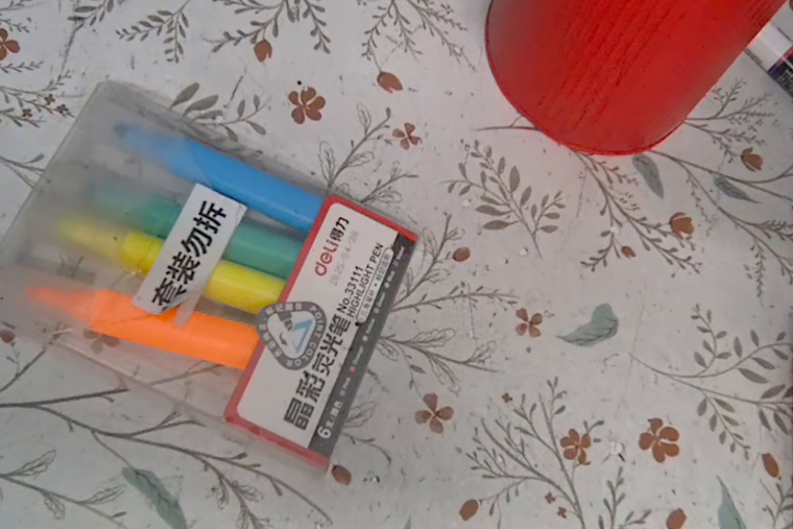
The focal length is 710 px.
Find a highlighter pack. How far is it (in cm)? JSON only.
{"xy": [177, 259], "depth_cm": 25.6}
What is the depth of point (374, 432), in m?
0.27
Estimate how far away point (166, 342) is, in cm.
25.2
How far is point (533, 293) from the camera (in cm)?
29.7
